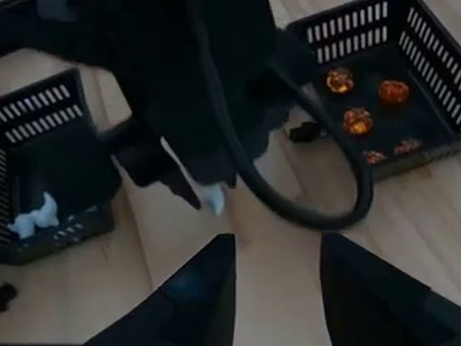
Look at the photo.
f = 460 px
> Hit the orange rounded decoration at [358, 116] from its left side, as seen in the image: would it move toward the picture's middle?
no
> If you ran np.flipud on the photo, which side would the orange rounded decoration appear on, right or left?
right
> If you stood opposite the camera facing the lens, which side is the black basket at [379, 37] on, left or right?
left
